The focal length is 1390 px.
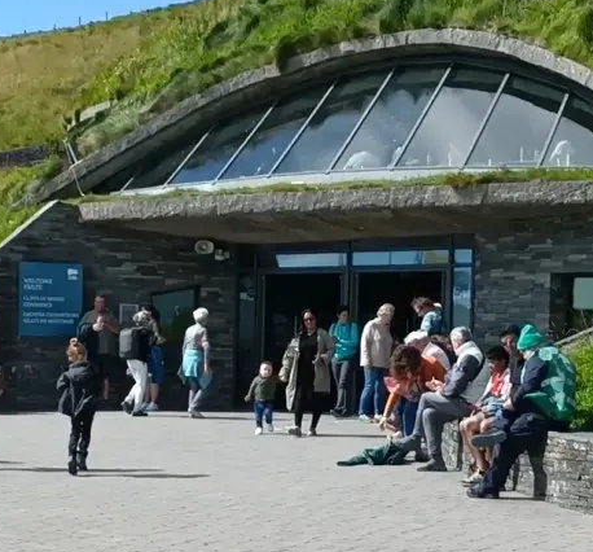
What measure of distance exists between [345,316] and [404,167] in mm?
2354

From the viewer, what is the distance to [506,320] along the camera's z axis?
18731 millimetres

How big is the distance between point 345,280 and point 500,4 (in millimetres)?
4847

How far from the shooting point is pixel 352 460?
13381 mm

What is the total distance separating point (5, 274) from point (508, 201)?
7749 mm

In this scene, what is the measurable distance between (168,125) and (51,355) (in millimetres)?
4346

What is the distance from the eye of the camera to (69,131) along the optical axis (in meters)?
24.0

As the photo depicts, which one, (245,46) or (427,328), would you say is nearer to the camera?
(427,328)

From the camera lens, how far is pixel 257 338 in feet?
74.1

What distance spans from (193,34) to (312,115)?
17.8 ft

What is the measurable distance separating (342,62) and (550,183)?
544cm

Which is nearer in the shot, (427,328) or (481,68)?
(427,328)

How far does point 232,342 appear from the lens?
22.6 m

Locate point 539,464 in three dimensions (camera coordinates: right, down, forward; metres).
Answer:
(1.95, 1.51, 11.35)

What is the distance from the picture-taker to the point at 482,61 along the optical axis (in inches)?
825

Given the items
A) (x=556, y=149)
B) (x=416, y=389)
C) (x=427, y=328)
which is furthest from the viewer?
(x=556, y=149)

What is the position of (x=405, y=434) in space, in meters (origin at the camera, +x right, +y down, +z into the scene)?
(1.07, 1.56, 13.83)

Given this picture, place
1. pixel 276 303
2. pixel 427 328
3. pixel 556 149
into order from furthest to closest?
1. pixel 276 303
2. pixel 556 149
3. pixel 427 328

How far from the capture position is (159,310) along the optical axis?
2226 centimetres

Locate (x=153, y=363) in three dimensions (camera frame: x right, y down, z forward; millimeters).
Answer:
(-2076, 1266, 20203)

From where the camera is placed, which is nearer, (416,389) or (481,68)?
(416,389)

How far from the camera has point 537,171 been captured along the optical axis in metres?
18.0

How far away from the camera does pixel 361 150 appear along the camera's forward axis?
20582mm
